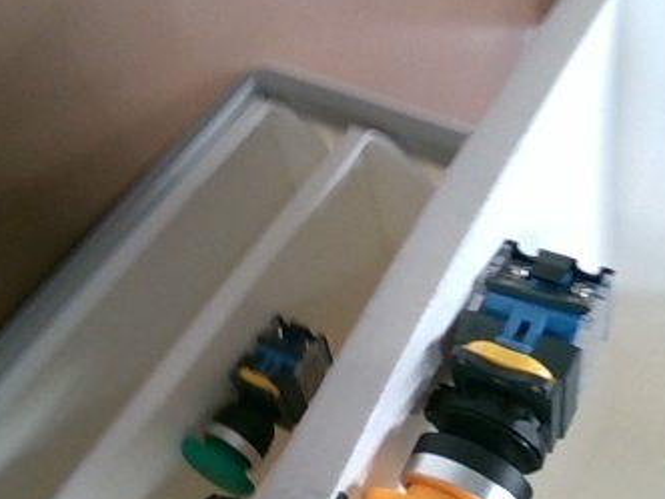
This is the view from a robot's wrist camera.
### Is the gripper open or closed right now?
I can't tell, since no gripper fingers are clearly visible in this view.

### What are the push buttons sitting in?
They're in a pale bin or tray split into compartments by light-coloured dividers.

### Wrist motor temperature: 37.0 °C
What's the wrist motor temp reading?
37.0 °C

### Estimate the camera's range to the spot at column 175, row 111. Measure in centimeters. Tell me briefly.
39.5 centimetres, roughly.

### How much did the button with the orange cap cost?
Can't tell from a photo.

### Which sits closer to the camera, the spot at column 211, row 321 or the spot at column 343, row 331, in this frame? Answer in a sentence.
That would be the spot at column 211, row 321.

